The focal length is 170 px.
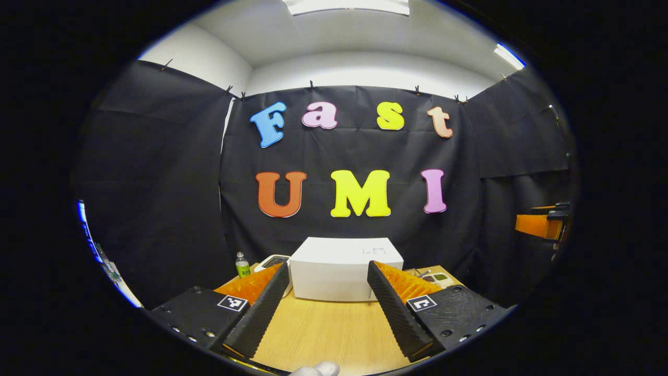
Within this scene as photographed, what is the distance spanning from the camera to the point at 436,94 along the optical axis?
0.859 m

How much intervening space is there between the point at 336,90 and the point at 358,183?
0.720 meters

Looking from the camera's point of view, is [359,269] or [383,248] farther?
[383,248]

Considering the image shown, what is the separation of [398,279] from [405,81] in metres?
1.365

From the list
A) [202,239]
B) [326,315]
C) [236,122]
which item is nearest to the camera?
[326,315]

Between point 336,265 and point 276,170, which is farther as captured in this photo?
point 276,170

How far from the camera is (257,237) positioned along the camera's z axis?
879 mm

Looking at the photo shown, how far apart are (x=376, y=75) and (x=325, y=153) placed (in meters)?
0.811

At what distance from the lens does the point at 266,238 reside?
2.901 ft

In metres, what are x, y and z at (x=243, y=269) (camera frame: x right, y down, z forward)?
(-0.366, 0.370, 0.552)

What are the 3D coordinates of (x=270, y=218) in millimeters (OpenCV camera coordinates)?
(-357, 174, 902)

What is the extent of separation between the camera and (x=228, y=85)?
0.841 m

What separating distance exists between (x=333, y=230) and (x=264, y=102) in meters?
1.053

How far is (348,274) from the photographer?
1.584 feet

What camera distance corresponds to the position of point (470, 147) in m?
0.745

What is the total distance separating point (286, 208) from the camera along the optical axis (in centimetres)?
90.1

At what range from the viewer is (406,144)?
0.874 meters

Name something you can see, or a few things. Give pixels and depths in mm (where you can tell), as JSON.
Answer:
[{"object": "microwave", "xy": [344, 269], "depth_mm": 483}, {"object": "wooden table", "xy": [323, 334]}]
